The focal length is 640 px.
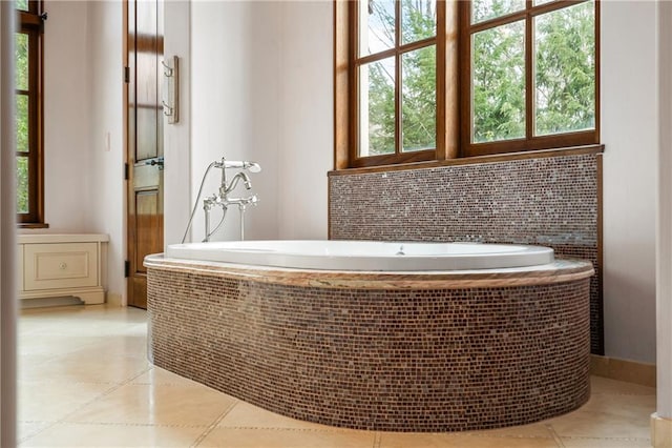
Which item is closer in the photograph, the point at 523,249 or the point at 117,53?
the point at 523,249

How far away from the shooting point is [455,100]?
3158 millimetres

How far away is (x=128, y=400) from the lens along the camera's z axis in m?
2.22

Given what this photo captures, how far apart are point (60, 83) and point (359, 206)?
280 centimetres

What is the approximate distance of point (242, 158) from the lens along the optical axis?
3.84 m

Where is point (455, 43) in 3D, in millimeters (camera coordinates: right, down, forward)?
(586, -885, 3158)

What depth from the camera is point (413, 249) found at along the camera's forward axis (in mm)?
2914

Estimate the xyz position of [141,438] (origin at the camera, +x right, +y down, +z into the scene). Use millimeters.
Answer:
(-558, 612, 1841)

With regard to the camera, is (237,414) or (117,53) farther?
(117,53)

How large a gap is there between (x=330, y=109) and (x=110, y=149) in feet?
6.25

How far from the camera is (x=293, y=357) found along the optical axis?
201 cm

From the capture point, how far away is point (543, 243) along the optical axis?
107 inches

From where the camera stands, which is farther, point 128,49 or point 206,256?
point 128,49

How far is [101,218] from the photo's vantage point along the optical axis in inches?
191

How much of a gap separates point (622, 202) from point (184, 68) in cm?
244

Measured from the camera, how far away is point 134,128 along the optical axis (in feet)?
14.7

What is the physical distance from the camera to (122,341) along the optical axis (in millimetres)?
3309

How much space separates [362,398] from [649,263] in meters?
1.23

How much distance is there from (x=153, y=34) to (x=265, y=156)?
3.85ft

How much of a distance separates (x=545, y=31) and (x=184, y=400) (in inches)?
83.9

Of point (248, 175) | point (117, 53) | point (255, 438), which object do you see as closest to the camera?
point (255, 438)

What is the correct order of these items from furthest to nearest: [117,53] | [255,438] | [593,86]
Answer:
[117,53] → [593,86] → [255,438]

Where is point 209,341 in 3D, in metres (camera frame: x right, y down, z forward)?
(-0.47, 0.43, 2.39)
